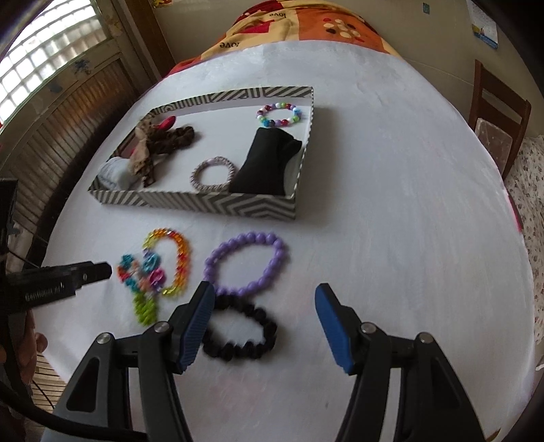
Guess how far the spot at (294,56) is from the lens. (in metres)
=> About 0.348 metres.
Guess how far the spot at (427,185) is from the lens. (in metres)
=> About 0.198 metres.
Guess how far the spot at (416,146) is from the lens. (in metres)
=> About 0.233 metres.
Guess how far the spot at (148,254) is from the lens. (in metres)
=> About 0.197 metres.
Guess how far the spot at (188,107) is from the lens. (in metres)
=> About 0.341 metres.
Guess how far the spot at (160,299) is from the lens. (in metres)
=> About 0.172 metres.
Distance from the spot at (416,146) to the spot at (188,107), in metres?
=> About 0.397 metres.
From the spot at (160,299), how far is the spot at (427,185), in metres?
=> About 0.321 metres.
